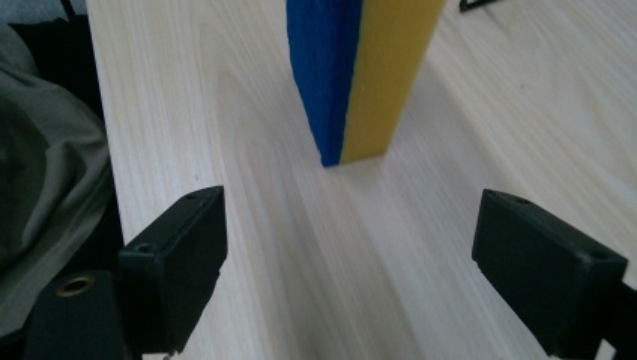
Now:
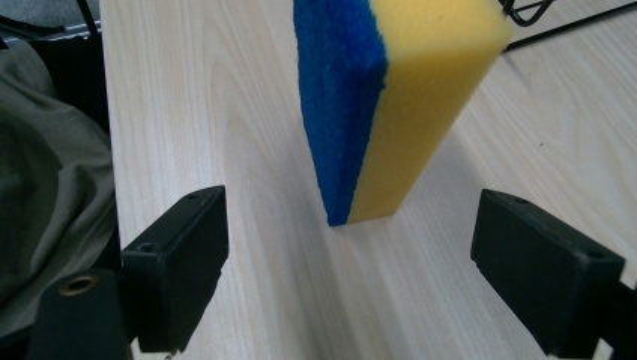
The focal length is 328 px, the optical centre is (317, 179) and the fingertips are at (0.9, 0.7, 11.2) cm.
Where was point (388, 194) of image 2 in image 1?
[376, 134]
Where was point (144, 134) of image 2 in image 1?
[135, 92]
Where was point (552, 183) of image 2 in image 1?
[533, 120]
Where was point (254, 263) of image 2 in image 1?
[253, 209]
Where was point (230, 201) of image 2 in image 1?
[225, 150]
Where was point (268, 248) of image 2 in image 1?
[265, 191]
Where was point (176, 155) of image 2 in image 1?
[168, 110]
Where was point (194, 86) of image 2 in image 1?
[183, 46]
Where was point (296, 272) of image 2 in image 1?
[294, 211]
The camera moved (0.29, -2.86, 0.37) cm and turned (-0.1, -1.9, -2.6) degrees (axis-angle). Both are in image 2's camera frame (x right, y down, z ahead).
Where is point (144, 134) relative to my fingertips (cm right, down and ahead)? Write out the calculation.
Match in image 1: (135, 92)
Lens distortion: small
With the camera's turn undone = (135, 92) rotated by (0.1, 1.9, 2.6) degrees = (153, 85)
Shift in y = 85 - 134 = -49 px
Pixels from centre = 85 - 179 = -94 px
Depth = (focal length * move down - pixels from centre * move ahead) / shift = (328 * (-2.86) - (-94) * 0.37) / (-49) = (-938.08 - (-34.78)) / (-49) = -903.3 / (-49) = 18.4 cm
Right of the camera = (x - centre x) * depth / focal length = (144 - 317) * 18.4 / 328 = -9.7 cm
Down from the camera = (y - centre y) * depth / focal length = (134 - 179) * 18.4 / 328 = -2.5 cm
From the fingertips = (right, down, depth) - fingertips = (-9.7, -2.5, 18.4) - (0.9, 0.7, 11.2) = (-10.6, -3.2, 7.2) cm
Between the fingers? no
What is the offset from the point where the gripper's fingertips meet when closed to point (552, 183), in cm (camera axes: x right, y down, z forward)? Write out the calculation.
Match in image 1: (533, 120)
Lens distortion: small
With the camera's turn undone = (533, 120) rotated by (0.1, 1.9, 2.6) degrees = (552, 128)
Shift in y = 128 - 183 = -55 px
Pixels from centre = 128 - 179 = -51 px
Depth = (focal length * move down - pixels from centre * move ahead) / shift = (328 * (-2.86) - (-51) * 0.37) / (-55) = (-938.08 - (-18.87)) / (-55) = -919.21 / (-55) = 16.7 cm
Right of the camera = (x - centre x) * depth / focal length = (552 - 317) * 16.7 / 328 = 12.0 cm
Down from the camera = (y - centre y) * depth / focal length = (183 - 179) * 16.7 / 328 = 0.2 cm
From the fingertips = (right, down, depth) - fingertips = (12.0, 0.2, 16.7) - (0.9, 0.7, 11.2) = (11.1, -0.5, 5.5) cm
Between the fingers? no
